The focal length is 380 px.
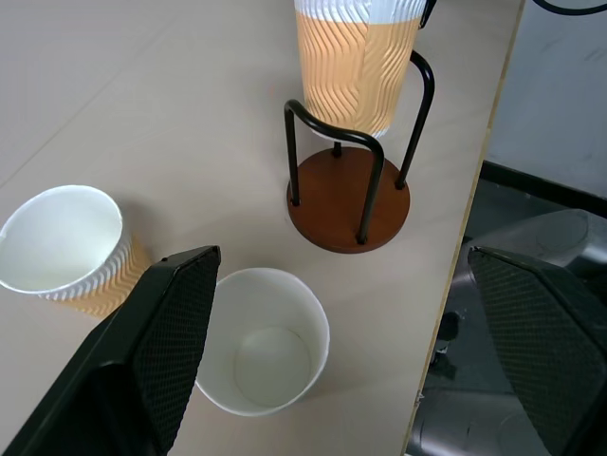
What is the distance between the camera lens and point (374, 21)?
17.2 centimetres

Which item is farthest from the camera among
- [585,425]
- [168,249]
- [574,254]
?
[574,254]

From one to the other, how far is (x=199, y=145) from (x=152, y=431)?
13.09 inches

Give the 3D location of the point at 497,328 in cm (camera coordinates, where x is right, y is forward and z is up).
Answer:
(4.7, 9.1, -2.4)

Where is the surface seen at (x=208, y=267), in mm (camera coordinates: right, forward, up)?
(-24, 95, -10)

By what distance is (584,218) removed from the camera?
0.433 metres

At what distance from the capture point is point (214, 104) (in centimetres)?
39.4

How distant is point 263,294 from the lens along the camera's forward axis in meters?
0.226

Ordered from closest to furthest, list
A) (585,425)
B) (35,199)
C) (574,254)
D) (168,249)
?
(585,425) → (35,199) → (168,249) → (574,254)

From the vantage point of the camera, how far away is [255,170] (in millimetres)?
350

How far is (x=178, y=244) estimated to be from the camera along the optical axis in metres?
0.316

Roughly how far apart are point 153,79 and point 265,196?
0.211 metres

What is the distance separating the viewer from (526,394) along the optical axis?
7.9 cm

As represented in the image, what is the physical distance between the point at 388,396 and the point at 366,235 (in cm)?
11.7

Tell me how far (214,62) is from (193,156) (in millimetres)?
139

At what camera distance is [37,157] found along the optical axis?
367 millimetres

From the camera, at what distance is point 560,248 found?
0.433 metres

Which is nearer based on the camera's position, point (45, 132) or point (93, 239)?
point (93, 239)

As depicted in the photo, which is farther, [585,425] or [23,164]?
[23,164]

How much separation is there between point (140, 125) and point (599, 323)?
1.338 ft

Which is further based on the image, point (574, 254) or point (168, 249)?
point (574, 254)

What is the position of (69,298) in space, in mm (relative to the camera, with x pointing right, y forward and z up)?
(-138, 217, -41)
